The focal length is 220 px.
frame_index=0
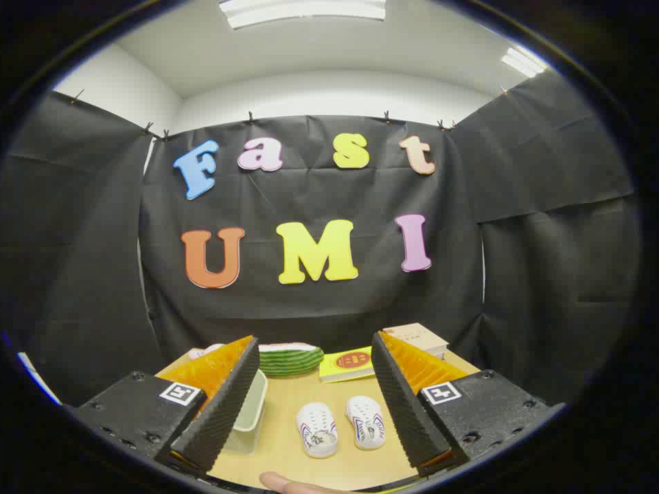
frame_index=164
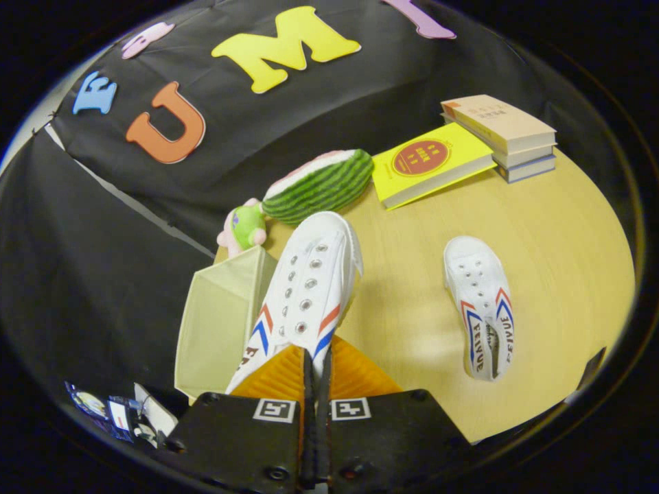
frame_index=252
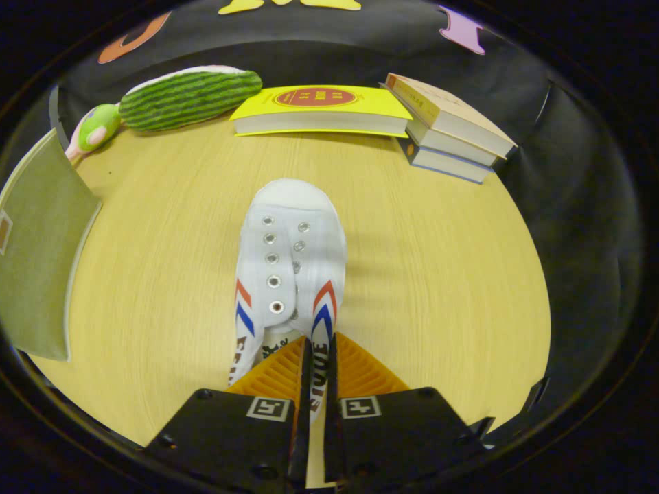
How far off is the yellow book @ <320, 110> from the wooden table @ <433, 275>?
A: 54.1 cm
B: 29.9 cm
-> B
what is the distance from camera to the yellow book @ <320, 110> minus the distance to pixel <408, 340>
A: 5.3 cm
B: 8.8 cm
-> B
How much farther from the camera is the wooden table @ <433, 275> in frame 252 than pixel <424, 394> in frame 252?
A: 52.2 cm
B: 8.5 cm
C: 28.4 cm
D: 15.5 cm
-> D
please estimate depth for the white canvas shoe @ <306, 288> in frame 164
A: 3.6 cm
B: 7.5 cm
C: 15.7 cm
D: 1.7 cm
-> C
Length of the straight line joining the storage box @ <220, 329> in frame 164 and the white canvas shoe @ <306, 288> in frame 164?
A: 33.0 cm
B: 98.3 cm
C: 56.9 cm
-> A
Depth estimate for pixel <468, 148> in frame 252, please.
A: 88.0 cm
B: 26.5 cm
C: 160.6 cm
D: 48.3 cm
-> B
